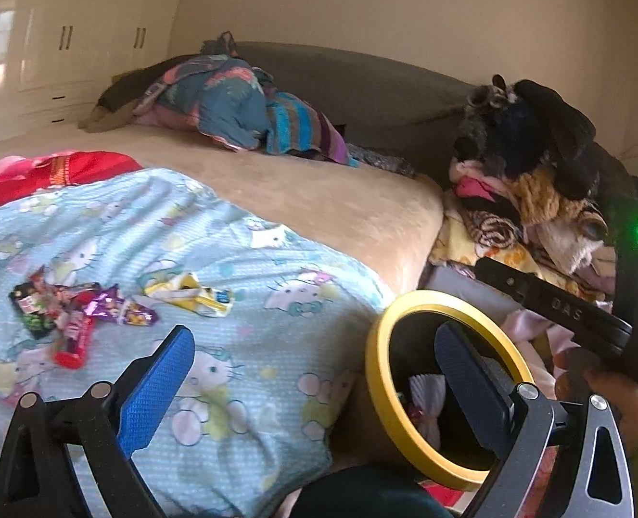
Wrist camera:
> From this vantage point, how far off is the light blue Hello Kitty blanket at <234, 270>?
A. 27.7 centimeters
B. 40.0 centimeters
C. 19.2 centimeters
B
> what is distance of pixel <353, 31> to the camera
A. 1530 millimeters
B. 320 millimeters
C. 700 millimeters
A
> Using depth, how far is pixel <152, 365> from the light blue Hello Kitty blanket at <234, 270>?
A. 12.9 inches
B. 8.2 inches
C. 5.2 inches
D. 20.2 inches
A
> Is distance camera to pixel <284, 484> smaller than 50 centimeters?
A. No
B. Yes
B
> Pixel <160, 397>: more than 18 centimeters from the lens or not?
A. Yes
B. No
B
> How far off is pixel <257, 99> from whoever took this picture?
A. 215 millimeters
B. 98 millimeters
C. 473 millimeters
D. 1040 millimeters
D
